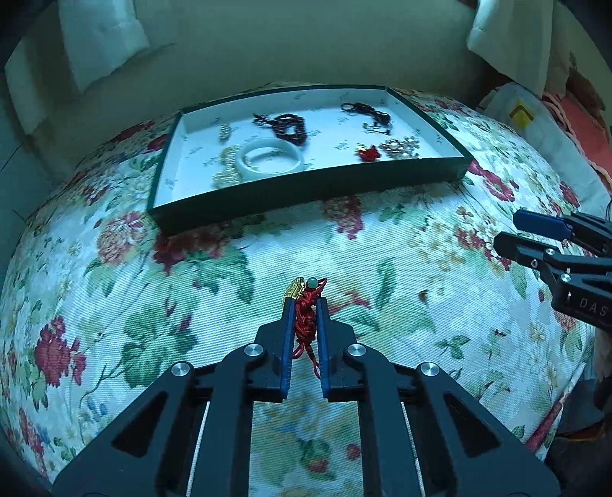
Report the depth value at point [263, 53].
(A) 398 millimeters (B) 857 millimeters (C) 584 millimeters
(A)
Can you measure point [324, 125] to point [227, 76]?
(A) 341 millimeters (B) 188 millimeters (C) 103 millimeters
(A)
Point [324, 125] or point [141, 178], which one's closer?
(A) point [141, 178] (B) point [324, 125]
(A)
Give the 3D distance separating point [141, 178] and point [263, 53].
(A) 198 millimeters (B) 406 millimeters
(B)
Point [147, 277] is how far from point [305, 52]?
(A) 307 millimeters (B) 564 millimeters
(B)
